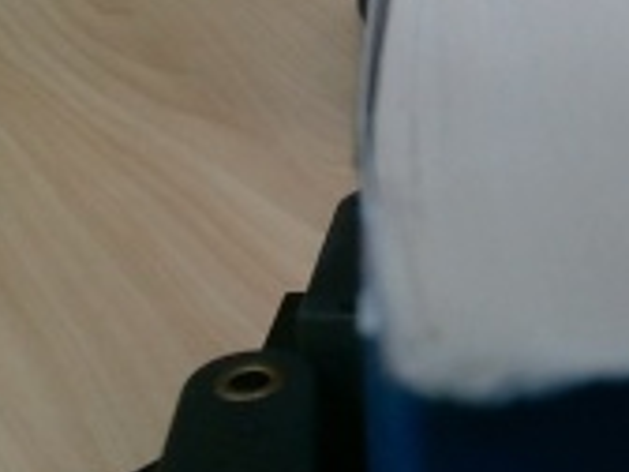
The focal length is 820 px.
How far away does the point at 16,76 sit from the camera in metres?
0.42

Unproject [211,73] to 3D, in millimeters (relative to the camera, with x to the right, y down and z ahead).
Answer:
(-49, -81, 414)

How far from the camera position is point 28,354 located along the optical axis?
34.2cm

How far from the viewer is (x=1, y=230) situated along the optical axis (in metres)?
0.37

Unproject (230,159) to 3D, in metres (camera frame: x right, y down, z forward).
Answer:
(-0.037, -0.036, 0.385)

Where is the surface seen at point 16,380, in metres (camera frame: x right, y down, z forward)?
(-0.110, 0.054, 0.336)

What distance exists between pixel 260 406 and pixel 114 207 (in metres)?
0.31

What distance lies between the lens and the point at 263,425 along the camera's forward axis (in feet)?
0.26

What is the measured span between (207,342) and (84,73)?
16.2 cm

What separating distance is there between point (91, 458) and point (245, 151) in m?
0.15

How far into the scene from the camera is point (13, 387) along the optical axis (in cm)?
33.5

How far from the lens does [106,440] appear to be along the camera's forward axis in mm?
321

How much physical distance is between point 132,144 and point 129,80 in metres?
0.04

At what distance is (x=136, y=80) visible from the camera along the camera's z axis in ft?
1.36

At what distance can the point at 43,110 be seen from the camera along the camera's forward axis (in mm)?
408

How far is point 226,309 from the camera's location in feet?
1.13
